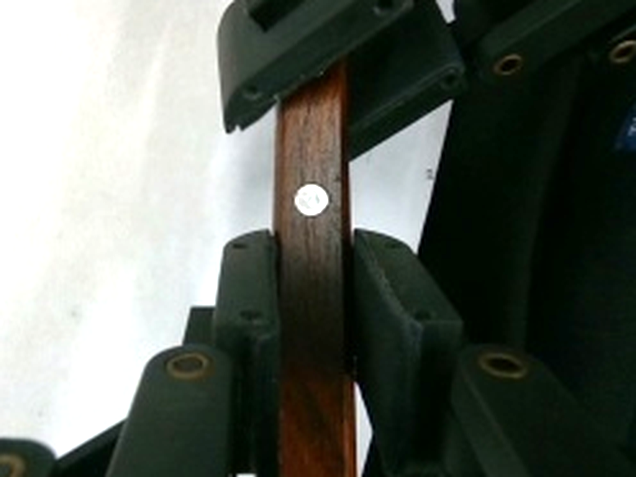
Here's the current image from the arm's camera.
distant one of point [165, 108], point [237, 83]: point [165, 108]
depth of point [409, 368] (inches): 2.8
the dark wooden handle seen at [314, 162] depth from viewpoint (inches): 3.6
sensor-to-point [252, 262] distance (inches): 3.3
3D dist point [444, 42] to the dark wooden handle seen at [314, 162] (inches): 1.3
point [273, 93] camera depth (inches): 3.6
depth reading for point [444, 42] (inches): 4.0
